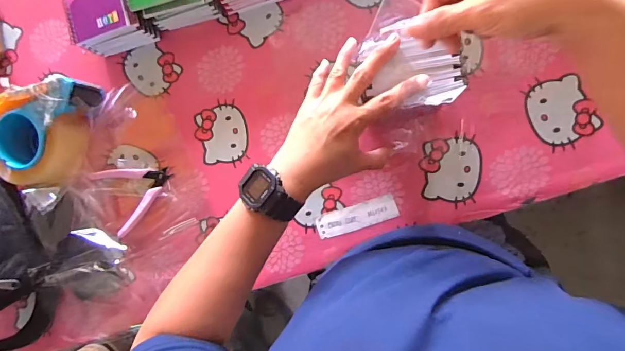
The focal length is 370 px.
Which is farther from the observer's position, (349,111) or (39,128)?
(39,128)

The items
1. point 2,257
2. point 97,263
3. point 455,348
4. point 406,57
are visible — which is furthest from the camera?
point 97,263

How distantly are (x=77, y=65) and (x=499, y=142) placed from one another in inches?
23.59

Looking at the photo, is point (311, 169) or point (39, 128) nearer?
point (311, 169)

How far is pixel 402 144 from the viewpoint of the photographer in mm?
476

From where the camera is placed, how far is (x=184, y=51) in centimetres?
52.4

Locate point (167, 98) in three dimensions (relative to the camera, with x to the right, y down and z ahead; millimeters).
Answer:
(-208, -111, 532)

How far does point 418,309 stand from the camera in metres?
0.245

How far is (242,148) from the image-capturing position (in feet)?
1.683

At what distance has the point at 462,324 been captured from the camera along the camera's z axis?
0.784 feet

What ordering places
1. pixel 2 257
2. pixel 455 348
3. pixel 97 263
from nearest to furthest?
pixel 455 348
pixel 2 257
pixel 97 263

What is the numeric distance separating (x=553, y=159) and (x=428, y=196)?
0.500 ft

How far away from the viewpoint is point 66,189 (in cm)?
52.1

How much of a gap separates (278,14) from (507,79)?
0.304 metres

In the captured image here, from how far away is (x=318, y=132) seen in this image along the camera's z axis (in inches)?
13.90

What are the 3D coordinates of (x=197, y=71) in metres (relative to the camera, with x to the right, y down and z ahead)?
(-0.160, -0.144, 0.516)

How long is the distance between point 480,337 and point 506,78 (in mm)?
340

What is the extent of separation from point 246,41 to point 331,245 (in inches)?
11.83

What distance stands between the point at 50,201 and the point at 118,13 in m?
0.267

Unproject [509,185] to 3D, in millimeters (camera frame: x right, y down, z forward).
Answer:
(242, 12, 456)

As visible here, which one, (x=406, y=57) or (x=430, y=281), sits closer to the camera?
(x=430, y=281)

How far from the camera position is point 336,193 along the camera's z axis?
1.612 feet

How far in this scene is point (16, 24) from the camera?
566 millimetres
